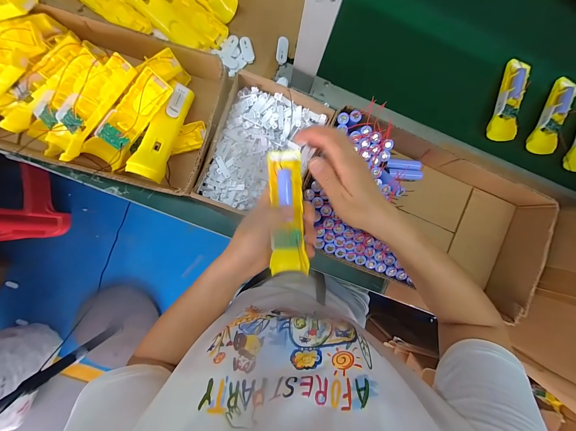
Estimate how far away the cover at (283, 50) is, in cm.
45.1
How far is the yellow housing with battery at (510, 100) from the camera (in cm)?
48.5
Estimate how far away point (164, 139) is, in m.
0.364
